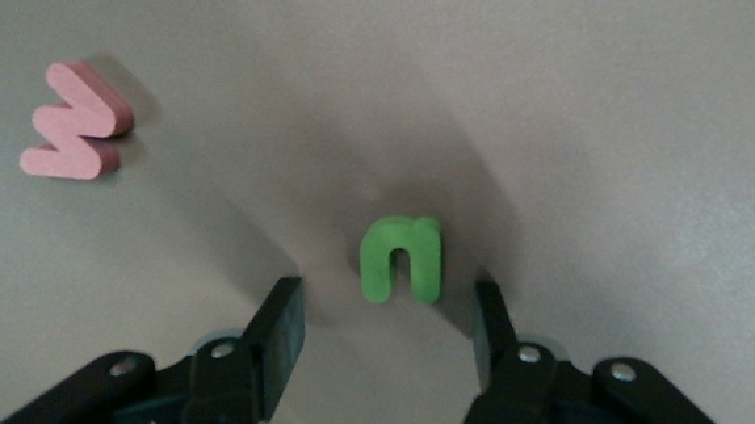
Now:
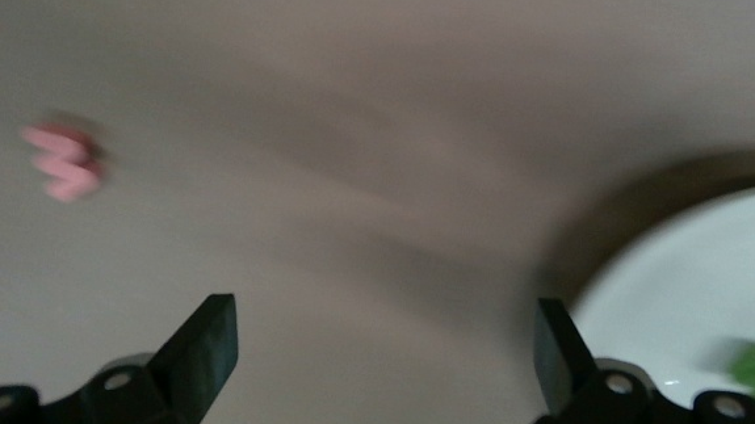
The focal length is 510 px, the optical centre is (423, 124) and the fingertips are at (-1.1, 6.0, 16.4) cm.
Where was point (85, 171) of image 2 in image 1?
[88, 150]
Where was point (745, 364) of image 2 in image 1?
out of view
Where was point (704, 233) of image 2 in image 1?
out of view
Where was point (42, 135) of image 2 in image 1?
[71, 80]
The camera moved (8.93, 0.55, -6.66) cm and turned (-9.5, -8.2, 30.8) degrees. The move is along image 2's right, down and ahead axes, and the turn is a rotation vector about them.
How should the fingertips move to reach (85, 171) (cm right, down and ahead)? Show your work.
Same point in image 1: (88, 150)
Lens distortion: small
Without the rotation = (88, 150) rotated by (9.5, 8.2, -30.8) degrees = (219, 205)
Shift in x = 219 - 85 = 134 px
Pixels from centre = 219 - 423 = -204 px
Depth = (focal length · move right - pixels from centre · move ahead) / shift = (510 · 8.93 - (-204) · (-6.66)) / 134 = (4554.3 - 1358.64) / 134 = 3195.66 / 134 = 23.8 cm
Right of the camera ≈ -16.0 cm
Down from the camera ≈ 2.3 cm
Offset = (right, down, depth) - fingertips = (-16.0, 2.3, 23.8) - (-1.1, 6.0, 16.4) = (-14.9, -3.7, 7.4) cm
Between the fingers? no
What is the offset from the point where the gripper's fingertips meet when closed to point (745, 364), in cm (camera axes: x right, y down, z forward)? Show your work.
Same point in image 1: out of view, so can't triangulate
Estimated depth ≈ 24.3 cm
Right of the camera ≈ 15.5 cm
Down from the camera ≈ 11.6 cm
Offset = (right, down, depth) - fingertips = (15.5, 11.6, 24.3) - (-1.1, 6.0, 16.4) = (16.6, 5.6, 7.9) cm
Between the fingers? no
